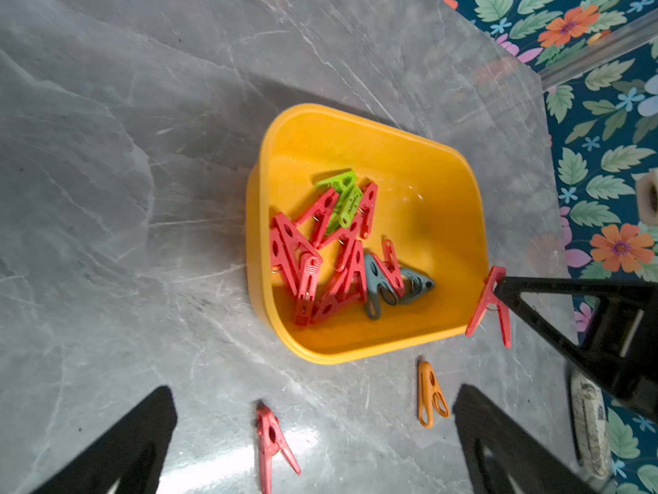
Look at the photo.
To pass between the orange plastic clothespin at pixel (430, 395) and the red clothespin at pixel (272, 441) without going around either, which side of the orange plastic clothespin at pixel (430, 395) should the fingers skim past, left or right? left
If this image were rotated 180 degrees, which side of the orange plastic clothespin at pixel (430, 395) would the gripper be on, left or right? right
